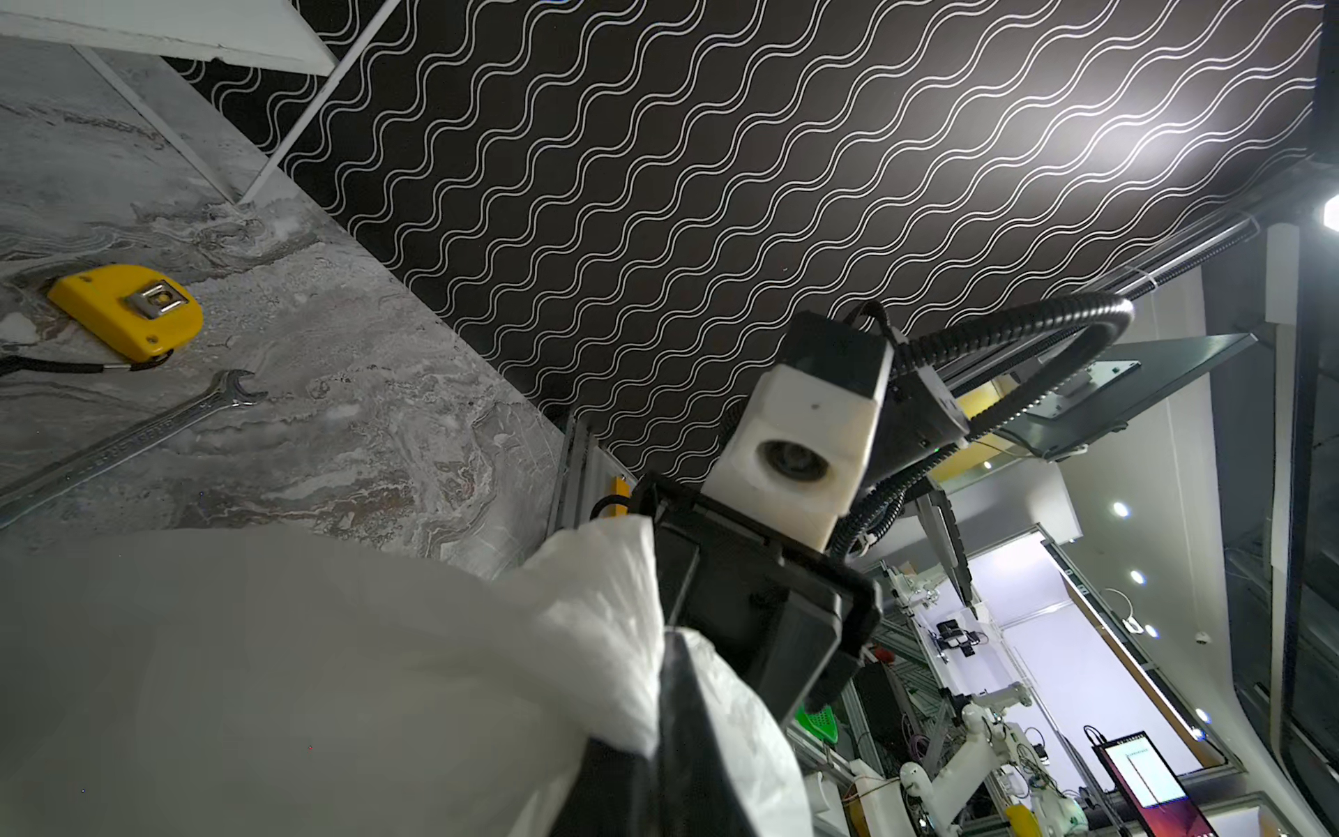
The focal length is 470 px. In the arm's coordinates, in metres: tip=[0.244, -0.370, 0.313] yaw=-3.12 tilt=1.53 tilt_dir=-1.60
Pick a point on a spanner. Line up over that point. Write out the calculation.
Spanner: at (123, 441)
Spot straight below the gripper: below the image
Error right in the image ≈ -0.141 m
Error up in the image ≈ 0.177 m
Image right, in the arm's axes = (cos(yaw), sin(yaw)) = (cos(-3.12), sin(-3.12)) = (-1.000, -0.022)
Image up, in the arm's axes = (-sin(yaw), cos(yaw)) = (0.022, -1.000)
Move = error right * image right + error up * image up = -0.141 * (-1.000, -0.022) + 0.177 * (0.022, -1.000) = (0.145, -0.174) m
Goal = tip + move = (0.244, -0.370) + (0.145, -0.174) = (0.389, -0.544) m
Distance to move = sqrt(0.145^2 + (-0.174)^2) = 0.226 m
Lined up to begin with (within 0.02 m)? 0.226 >= 0.02, so no
